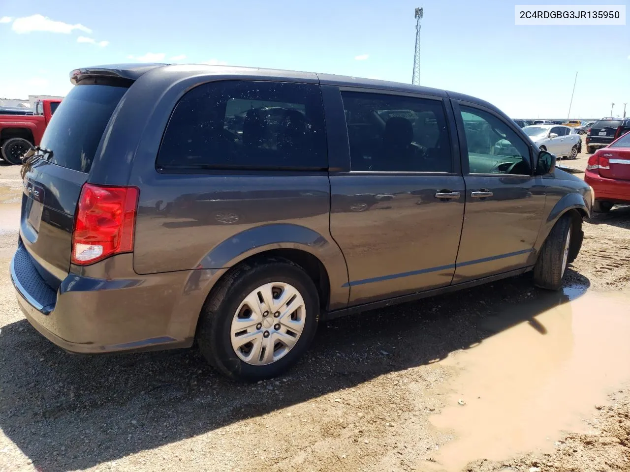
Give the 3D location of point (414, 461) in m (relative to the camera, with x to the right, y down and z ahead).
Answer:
(0.51, 1.15, 2.43)

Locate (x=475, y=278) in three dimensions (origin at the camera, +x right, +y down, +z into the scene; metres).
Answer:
(1.36, 0.36, 4.06)

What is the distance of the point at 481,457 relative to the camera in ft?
8.21

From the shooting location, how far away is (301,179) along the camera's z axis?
2.90 meters

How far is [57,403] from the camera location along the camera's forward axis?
2.71 m

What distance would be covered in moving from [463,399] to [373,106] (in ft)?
6.65

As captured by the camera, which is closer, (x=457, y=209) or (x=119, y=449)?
(x=119, y=449)

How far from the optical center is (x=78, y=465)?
2.27 meters

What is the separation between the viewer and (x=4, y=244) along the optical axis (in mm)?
5688

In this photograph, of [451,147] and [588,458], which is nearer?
[588,458]

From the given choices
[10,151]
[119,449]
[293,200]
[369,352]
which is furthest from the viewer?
[10,151]

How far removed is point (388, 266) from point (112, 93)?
2.06m

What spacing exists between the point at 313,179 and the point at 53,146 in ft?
5.25

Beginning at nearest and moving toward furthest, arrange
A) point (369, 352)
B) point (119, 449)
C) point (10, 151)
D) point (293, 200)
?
point (119, 449)
point (293, 200)
point (369, 352)
point (10, 151)

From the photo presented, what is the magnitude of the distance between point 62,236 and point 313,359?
1.78 meters

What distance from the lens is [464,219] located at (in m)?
3.70

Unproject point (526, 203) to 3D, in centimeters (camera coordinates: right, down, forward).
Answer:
(184, -28, 416)

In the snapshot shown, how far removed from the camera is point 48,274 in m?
2.68

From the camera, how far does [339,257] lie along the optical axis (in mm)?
3105

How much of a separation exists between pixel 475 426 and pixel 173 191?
83.9 inches

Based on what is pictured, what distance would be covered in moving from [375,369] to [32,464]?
2.02 meters

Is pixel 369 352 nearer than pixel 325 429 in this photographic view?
No

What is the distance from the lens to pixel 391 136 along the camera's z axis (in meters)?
3.41
